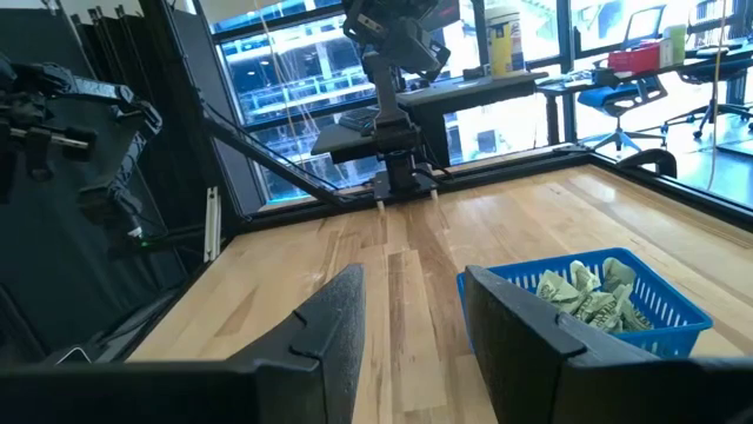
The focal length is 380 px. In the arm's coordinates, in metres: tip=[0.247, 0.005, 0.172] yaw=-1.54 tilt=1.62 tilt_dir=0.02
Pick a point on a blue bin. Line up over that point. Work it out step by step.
Blue bin: pixel (678, 319)
Where the gripper would land: below the image
Offset right in the image ~ 0.168 m
Offset up in the image ~ 0.132 m
Image right, in the arm's axes = (cos(yaw), sin(yaw)) = (cos(-1.54), sin(-1.54)) = (0.031, -1.000)
Image up, in the arm's axes = (-sin(yaw), cos(yaw)) = (1.000, 0.031)
Move = offset right * image right + offset up * image up = 0.168 * (0.031, -1.000) + 0.132 * (1.000, 0.031) = (0.137, -0.164) m
New position = tip + move = (0.247, 0.005) + (0.137, -0.164) = (0.384, -0.159) m
Length of the move = sqrt(0.137**2 + (-0.164)**2) = 0.214 m
Lined up to begin with (within 0.02 m)? 0.214 >= 0.02, so no
